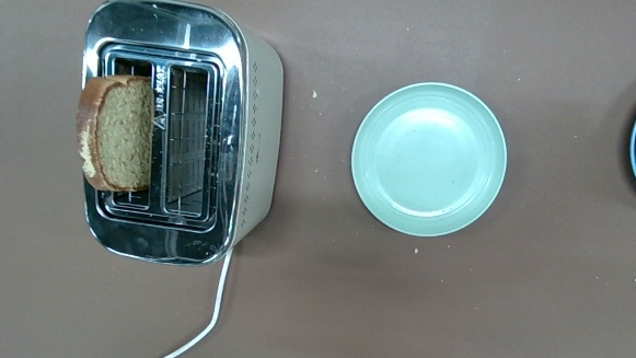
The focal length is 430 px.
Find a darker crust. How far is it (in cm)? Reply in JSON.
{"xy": [99, 88], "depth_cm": 35.2}
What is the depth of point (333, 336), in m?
0.631
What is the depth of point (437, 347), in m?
0.628
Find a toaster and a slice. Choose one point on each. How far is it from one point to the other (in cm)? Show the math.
Toaster: pixel (215, 74), depth: about 38.0 cm
Slice: pixel (115, 107), depth: about 36.6 cm
Gap across the image: about 8.9 cm
Depth gap = 38.0 - 36.6 = 1.4 cm
Straight-line distance = sqrt(gap across the image^2 + depth gap^2) = sqrt(8.9^2 + 1.4^2) = 9.0 cm
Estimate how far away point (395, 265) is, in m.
0.603
